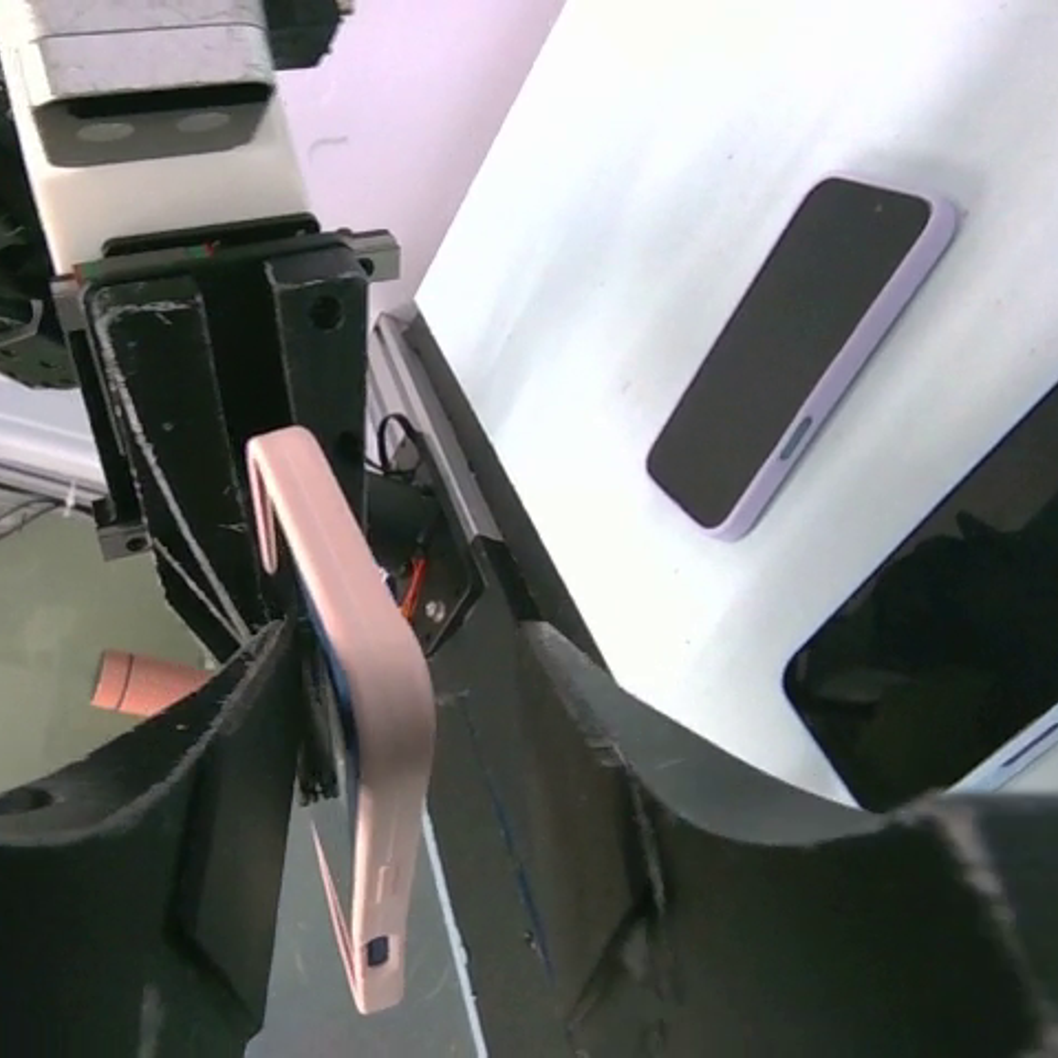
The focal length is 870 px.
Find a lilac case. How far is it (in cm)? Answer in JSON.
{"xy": [933, 241], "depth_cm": 30.7}
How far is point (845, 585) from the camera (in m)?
0.309
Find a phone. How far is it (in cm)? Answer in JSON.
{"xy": [860, 243], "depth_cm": 33.0}
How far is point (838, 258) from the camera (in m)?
0.338
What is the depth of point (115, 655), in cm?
95.1
